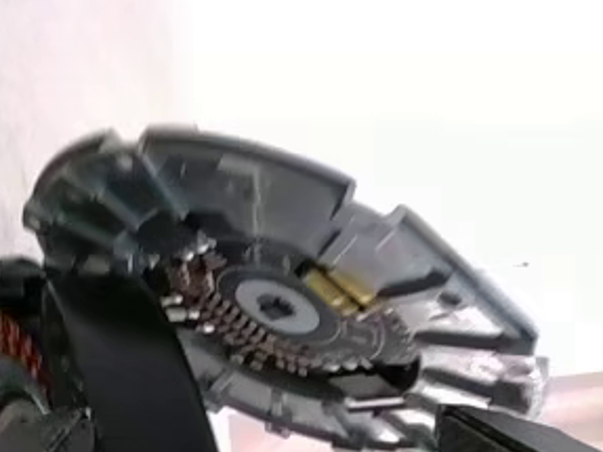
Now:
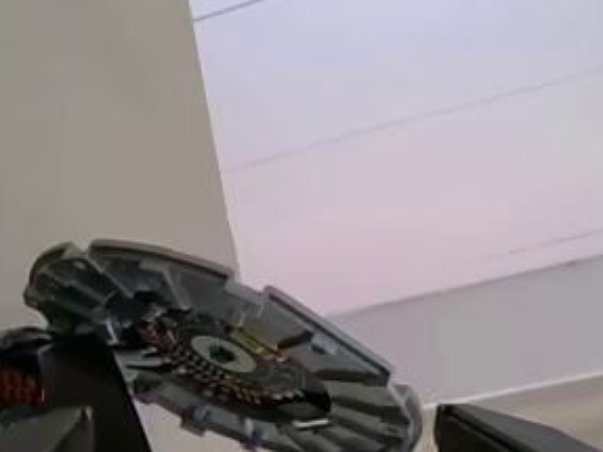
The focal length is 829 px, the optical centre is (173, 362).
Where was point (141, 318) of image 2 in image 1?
[175, 254]
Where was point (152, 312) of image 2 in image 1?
[195, 245]
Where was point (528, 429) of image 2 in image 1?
on the gripper
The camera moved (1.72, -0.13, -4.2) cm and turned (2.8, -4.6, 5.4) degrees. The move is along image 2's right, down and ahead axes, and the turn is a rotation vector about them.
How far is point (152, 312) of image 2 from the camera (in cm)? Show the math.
Same point in image 1: (195, 245)
Lens distortion: small
Without the rotation = (195, 245) rotated by (-2.8, 4.6, -5.4) degrees = (252, 281)
Shift in x = 252 - 152 = 100 px
Pixels from centre = 252 - 173 = 79 px
Depth = (focal length * move right - pixels from centre * move ahead) / shift = (829 * 1.72 - 79 * (-4.2)) / 100 = (1425.88 - (-331.8)) / 100 = 1757.68 / 100 = 17.6 cm
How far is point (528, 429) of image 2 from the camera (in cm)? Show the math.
Same point in image 1: it moves with the camera, so can't triangulate
Depth: about 8.9 cm
